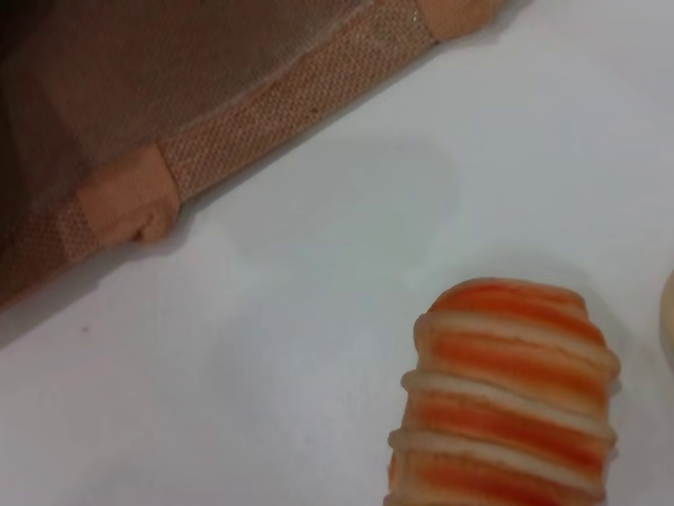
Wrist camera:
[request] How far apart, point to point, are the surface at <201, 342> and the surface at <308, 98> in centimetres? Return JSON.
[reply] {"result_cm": 10.5}
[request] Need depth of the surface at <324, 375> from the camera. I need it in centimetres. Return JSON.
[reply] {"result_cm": 23.0}
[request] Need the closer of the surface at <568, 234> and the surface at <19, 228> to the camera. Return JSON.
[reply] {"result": "surface at <568, 234>"}
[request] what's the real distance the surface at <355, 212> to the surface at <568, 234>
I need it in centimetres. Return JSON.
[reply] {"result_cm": 7.8}
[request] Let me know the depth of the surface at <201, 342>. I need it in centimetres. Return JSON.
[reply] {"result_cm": 24.4}
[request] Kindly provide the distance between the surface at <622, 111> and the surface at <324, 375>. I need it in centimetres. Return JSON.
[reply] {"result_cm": 14.6}
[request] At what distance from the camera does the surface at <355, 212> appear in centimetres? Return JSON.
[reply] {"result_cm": 24.5}
